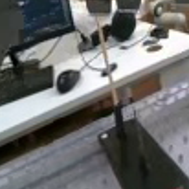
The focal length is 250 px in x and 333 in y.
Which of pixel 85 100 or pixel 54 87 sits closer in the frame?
pixel 85 100

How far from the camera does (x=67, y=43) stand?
4.135ft

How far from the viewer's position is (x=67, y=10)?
3.338 ft

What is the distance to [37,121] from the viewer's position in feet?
2.346

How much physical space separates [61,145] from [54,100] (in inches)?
14.00

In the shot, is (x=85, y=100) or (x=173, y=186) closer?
(x=173, y=186)

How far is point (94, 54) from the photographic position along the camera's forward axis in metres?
1.016

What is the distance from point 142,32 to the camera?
109.6cm

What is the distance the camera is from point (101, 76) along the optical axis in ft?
2.666

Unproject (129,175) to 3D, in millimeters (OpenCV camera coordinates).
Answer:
(43, 74, 308)

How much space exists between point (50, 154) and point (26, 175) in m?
0.044

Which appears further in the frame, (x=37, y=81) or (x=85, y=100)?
(x=37, y=81)

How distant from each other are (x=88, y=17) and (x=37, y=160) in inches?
30.68

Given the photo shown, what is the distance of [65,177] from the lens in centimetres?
35.7

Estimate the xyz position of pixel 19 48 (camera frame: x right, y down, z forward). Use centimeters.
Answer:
(-29.7, -13.8, 101.9)

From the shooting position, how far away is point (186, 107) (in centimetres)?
40.8

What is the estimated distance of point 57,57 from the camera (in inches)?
43.33

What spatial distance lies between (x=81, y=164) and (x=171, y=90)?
0.682ft

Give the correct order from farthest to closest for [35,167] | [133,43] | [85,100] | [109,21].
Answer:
[109,21]
[133,43]
[85,100]
[35,167]

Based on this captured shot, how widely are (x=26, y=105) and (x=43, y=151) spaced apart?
1.266 ft

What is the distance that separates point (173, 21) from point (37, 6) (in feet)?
6.784

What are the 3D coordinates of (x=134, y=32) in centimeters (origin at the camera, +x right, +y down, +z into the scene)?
(18.3, -21.3, 112.3)

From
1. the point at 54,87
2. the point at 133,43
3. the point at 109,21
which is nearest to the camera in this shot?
the point at 54,87
